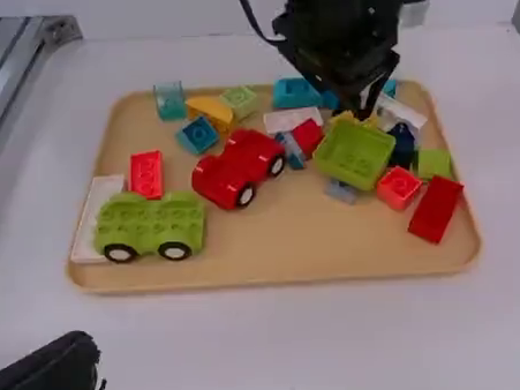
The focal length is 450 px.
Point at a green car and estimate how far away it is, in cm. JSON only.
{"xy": [151, 227], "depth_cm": 41.1}
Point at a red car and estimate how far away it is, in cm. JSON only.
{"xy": [236, 169], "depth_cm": 44.9}
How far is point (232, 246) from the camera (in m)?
0.43
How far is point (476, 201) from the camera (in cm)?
46.4
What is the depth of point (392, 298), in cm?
39.7
